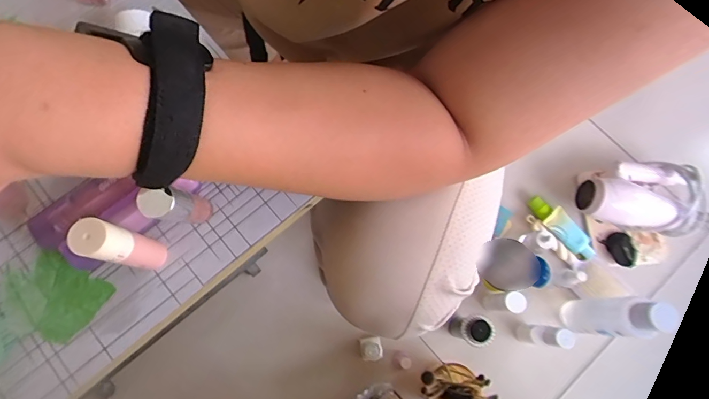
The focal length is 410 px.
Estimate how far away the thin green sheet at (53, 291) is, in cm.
26.4
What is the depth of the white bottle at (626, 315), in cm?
64.0
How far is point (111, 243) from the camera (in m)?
0.228
